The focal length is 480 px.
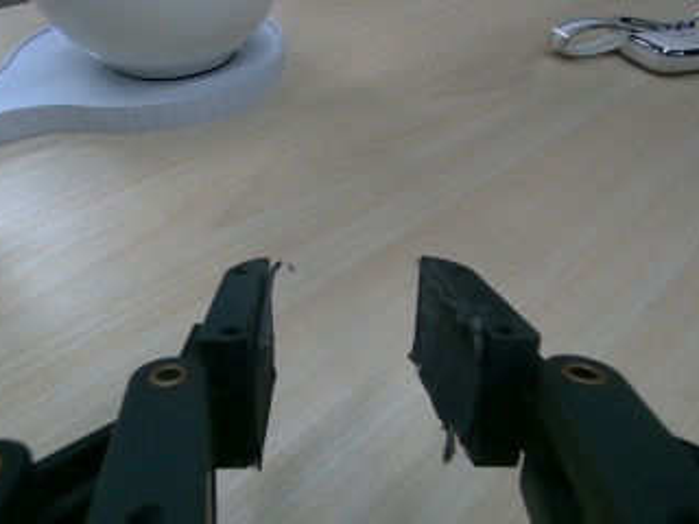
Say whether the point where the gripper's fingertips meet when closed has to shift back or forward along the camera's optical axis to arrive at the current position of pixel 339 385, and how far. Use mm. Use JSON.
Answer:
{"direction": "forward", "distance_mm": 32}

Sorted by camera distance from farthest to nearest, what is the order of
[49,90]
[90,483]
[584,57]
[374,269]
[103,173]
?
1. [584,57]
2. [49,90]
3. [103,173]
4. [374,269]
5. [90,483]

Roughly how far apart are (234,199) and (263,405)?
0.138 m

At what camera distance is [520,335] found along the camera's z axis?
0.249 feet

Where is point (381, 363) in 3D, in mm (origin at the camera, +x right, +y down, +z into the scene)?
(10, 32, 152)

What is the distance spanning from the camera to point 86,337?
0.150m

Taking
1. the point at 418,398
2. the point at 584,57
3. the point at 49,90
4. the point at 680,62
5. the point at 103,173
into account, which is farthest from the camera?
the point at 584,57

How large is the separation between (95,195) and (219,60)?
0.111 metres

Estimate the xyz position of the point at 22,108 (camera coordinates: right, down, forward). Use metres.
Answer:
(-0.168, -0.079, 0.229)

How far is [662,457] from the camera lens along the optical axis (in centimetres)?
5.7

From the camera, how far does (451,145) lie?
25.0 centimetres

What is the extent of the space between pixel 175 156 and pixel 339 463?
0.169m

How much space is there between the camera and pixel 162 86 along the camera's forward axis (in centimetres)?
25.1

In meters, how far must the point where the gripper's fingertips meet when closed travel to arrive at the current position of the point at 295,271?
0.067

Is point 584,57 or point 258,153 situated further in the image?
point 584,57

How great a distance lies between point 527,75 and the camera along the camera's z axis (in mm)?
317

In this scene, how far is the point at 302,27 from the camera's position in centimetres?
36.4

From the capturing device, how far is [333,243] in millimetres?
191

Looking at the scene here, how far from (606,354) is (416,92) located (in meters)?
0.191

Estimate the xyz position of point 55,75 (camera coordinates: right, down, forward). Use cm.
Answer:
(-16.9, -10.7, 25.7)

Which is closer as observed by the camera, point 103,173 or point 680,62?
point 103,173

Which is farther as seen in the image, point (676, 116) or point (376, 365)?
point (676, 116)

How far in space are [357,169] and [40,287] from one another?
0.144 meters

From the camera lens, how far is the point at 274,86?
0.943 feet

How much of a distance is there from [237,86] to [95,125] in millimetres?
79

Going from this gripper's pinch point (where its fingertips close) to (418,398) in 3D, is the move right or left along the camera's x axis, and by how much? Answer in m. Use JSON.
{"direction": "right", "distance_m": 0.021}

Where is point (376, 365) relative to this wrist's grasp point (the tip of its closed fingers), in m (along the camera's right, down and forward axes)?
(0.009, 0.025, 0.037)
